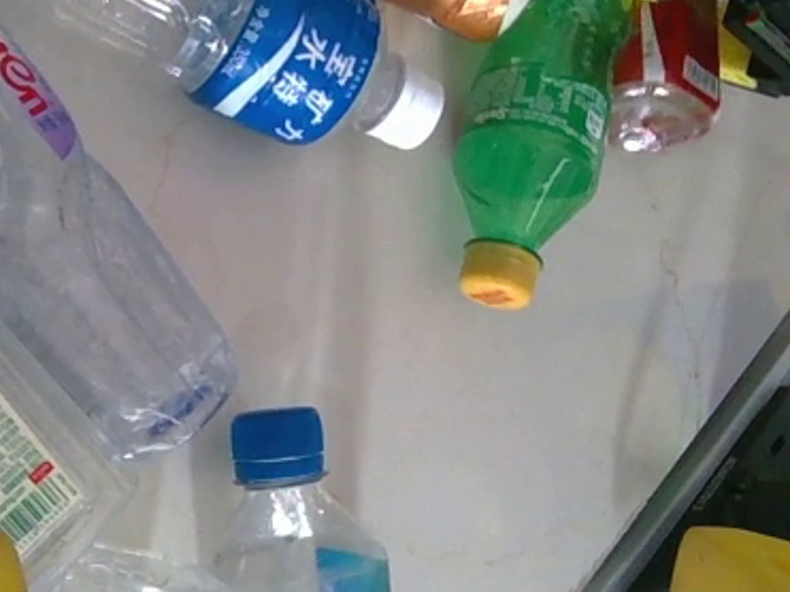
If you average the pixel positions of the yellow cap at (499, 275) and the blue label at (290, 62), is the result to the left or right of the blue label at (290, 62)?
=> right
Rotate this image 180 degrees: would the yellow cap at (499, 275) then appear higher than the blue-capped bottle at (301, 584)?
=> no
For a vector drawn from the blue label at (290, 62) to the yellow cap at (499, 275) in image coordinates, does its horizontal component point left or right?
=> right
